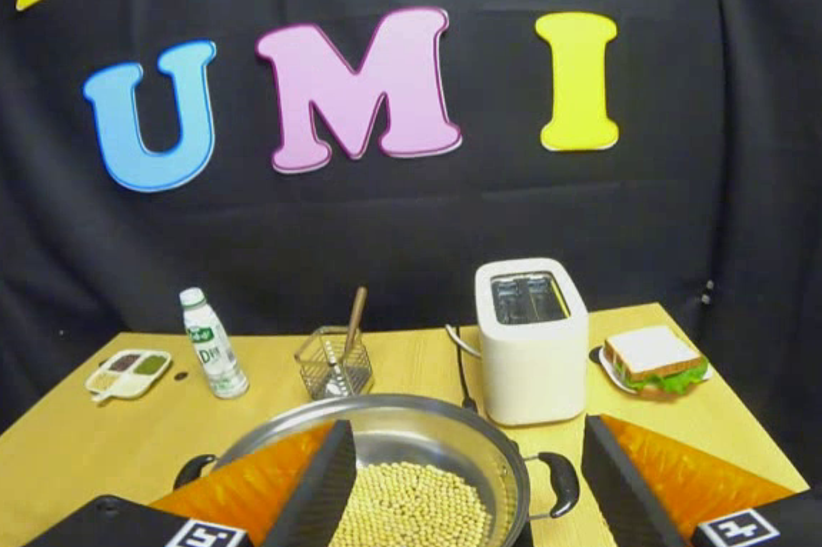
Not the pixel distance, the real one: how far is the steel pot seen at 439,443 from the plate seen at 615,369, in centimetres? It's about 30.8 cm.
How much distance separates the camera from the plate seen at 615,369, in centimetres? 61.0 cm.
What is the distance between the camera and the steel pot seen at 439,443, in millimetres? Its depth is about 425 mm.
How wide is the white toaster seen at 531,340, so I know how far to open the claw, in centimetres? Looks like 12.2 cm.
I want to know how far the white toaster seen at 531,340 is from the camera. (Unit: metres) Somewhere near 0.491 m.
